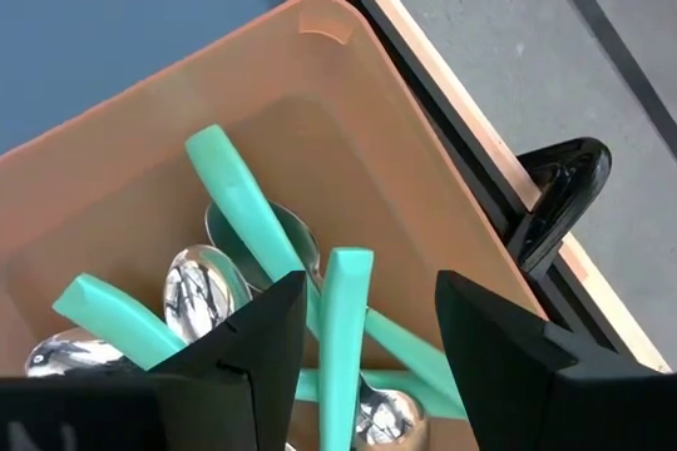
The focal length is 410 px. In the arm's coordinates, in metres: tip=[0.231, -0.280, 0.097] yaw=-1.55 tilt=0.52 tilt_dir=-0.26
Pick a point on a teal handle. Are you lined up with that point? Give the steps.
Teal handle: at (95, 305)
Where the gripper would land: (344, 290)
Offset right in the picture: about -0.097 m
Offset up in the picture: about -0.006 m
Picture right, in the arm's axes = (cos(yaw), sin(yaw)) = (cos(-1.55), sin(-1.55)) = (0.021, -1.000)
Picture up, in the arm's axes = (-sin(yaw), cos(yaw)) = (1.000, 0.021)
Move = offset right * picture right + offset up * picture up = -0.097 * (0.021, -1.000) + (-0.006) * (1.000, 0.021) = (-0.008, 0.097) m
New position = tip + move = (0.231, -0.280) + (-0.008, 0.097) = (0.223, -0.183) m
Distance to move = sqrt((-0.008)^2 + 0.097^2) = 0.097 m
Lined up (within 0.02 m)? 0.097 >= 0.02, so no
